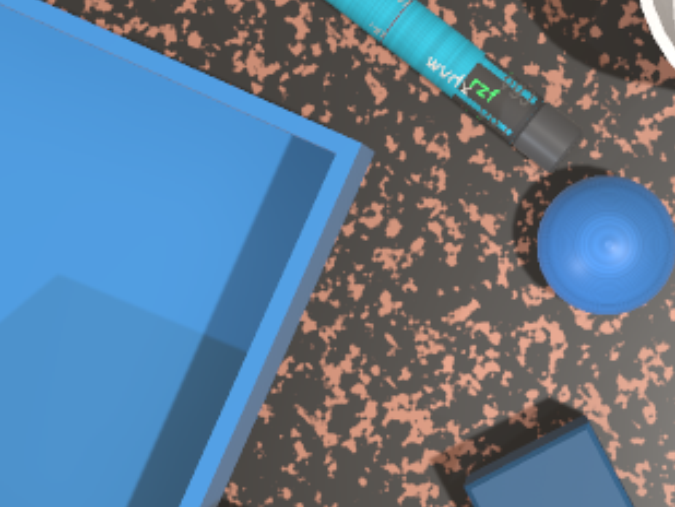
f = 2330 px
The ball near 606,245 has a depth from the camera of 64.2 centimetres.
The marker near 381,7 has a depth from the camera of 67.1 centimetres.
The camera sees the spot at 492,125 at a depth of 67.3 centimetres.
The distance between the camera and the spot at 269,322 comes out to 63.7 centimetres.
